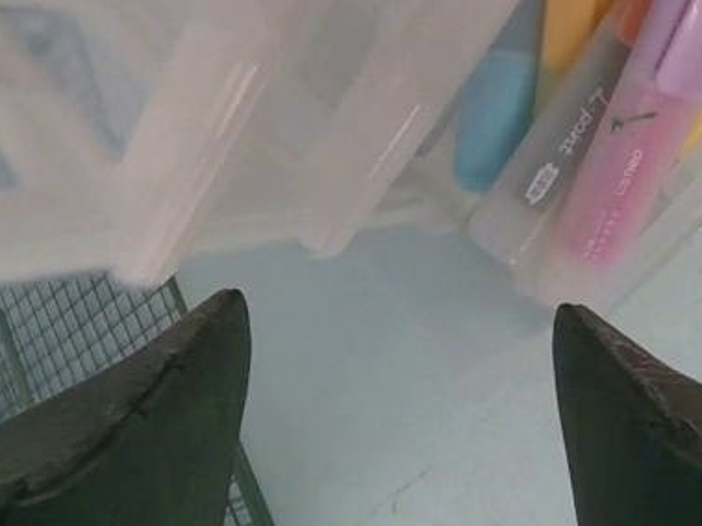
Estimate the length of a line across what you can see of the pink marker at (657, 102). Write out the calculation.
Real size ≈ 2.2 cm
Edge pixels: (616, 84), (694, 119)
Apparent size = √((694 - 616)² + (119 - 84)²) = 85 px
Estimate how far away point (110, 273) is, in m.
0.19
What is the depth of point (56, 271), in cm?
17.9
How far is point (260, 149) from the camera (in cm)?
21.9
